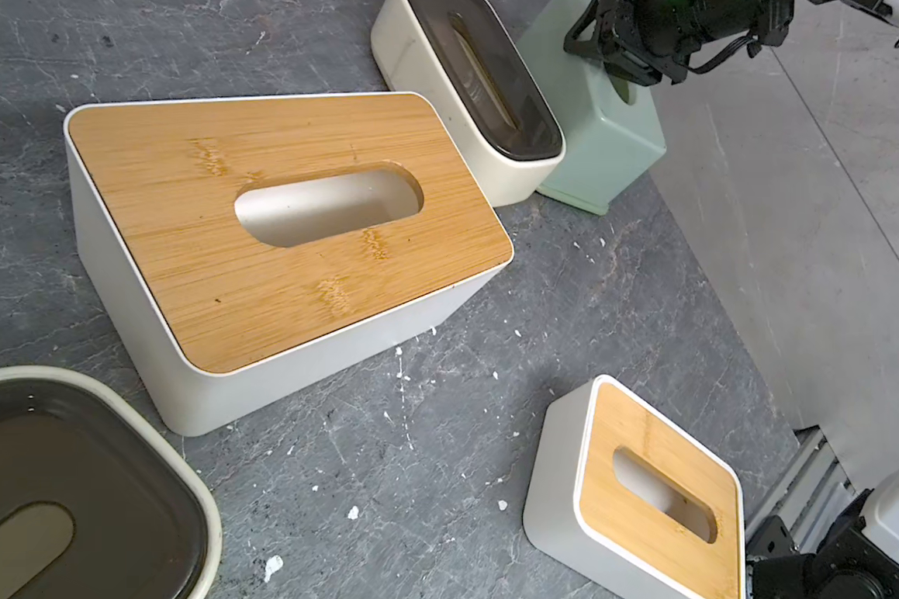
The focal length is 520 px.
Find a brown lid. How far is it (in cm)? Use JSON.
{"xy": [247, 295], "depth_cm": 23.5}
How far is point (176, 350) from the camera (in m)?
0.211
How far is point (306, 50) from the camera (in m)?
0.447
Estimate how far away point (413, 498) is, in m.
0.345
